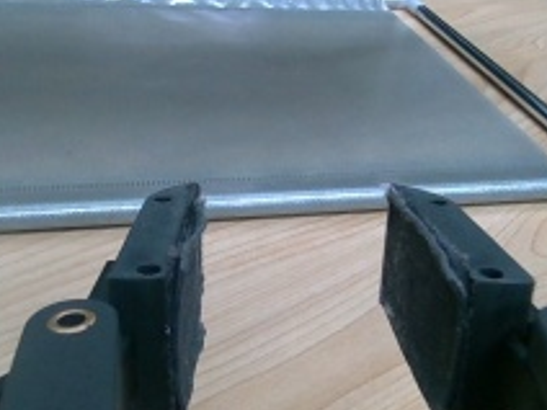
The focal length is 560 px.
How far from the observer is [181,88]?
320 mm

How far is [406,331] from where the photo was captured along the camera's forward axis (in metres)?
0.096

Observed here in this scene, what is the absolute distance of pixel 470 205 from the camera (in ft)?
0.890

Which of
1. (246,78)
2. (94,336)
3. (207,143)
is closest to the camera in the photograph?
(94,336)

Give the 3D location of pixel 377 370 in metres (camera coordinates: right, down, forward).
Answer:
(0.034, 0.054, 0.186)

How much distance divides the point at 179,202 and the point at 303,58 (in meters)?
0.299

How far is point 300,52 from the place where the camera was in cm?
38.0

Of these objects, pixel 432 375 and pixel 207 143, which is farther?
pixel 207 143

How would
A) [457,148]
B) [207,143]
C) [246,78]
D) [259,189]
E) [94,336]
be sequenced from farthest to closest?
[246,78] → [457,148] → [207,143] → [259,189] → [94,336]

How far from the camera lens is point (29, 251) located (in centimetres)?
20.5

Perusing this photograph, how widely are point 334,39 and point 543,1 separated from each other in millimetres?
271

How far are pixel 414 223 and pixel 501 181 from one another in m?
0.205

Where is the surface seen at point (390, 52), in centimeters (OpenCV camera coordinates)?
(8.2, -10.7, 39.9)

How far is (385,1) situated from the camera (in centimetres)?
47.5

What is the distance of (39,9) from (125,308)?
15.01 inches

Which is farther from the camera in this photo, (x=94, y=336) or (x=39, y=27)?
(x=39, y=27)

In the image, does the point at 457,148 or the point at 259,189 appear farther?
the point at 457,148

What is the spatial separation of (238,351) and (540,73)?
329 mm

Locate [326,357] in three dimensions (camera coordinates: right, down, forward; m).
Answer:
(0.017, 0.050, 0.187)

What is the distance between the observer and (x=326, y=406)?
173 millimetres

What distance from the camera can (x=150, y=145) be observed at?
0.886 feet

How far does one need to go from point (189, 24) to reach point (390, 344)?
28.8 centimetres

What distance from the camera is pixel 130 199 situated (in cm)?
23.4
